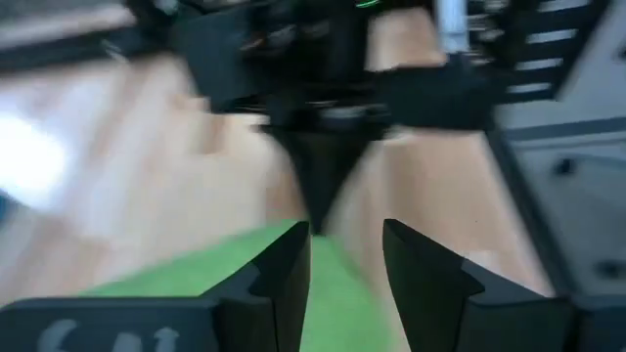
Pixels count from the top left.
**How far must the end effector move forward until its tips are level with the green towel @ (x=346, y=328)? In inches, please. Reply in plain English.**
Ignoring sideways offset, the green towel @ (x=346, y=328) is ahead of the fingertips along the gripper's axis by 2.1 in.

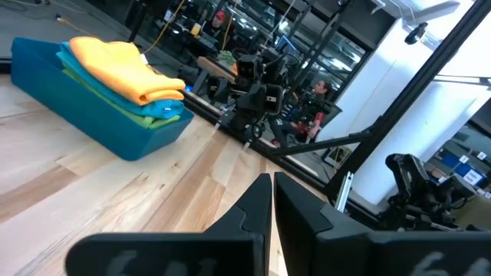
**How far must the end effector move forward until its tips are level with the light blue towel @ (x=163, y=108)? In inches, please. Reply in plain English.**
Ignoring sideways offset, the light blue towel @ (x=163, y=108) is ahead of the fingertips along the gripper's axis by 12.8 in.

